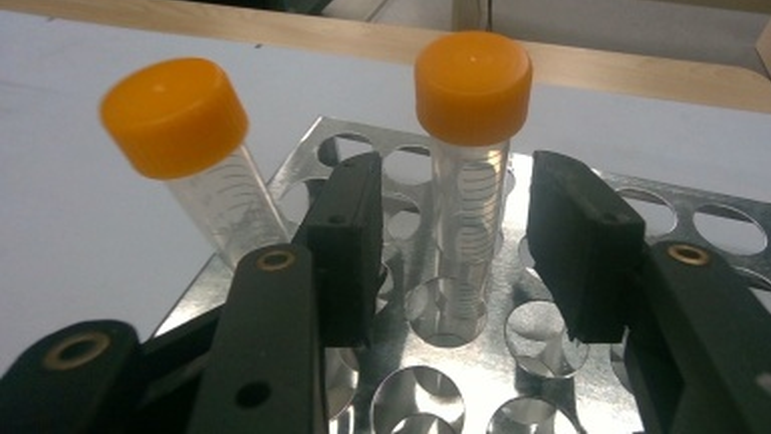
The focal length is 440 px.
What is the true 3D distance from the perforated metal rack seen at x=470, y=368 to the orange cap seen at x=173, y=113?
They're about 7.1 centimeters apart.
Width across the orange cap seen at x=173, y=113, please.
About 2.0 centimeters across.
How far does the camera sit from the orange cap seen at x=173, y=113?
It's roughly 6.8 centimeters from the lens.
